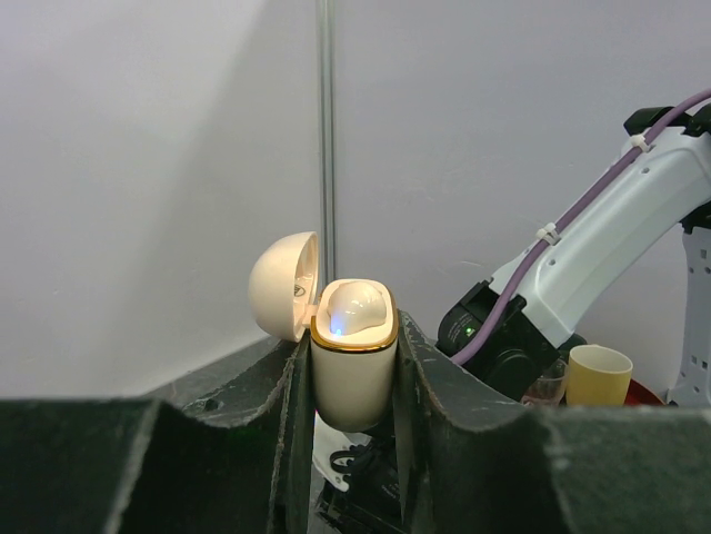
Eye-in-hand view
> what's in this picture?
a dark gripper is holding a small open cream case with a gold rim, with a white and black robot arm and a yellow cup in the background.
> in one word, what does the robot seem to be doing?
holding
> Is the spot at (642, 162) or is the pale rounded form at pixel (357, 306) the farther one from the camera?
the spot at (642, 162)
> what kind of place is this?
it looks like an indoor robot workspace with plain pale grey walls behind it.
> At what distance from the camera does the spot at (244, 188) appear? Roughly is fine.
857 millimetres
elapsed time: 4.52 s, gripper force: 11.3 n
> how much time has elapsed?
4.52 s
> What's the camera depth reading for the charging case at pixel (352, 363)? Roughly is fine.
102 millimetres
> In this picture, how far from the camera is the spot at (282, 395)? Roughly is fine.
82 millimetres
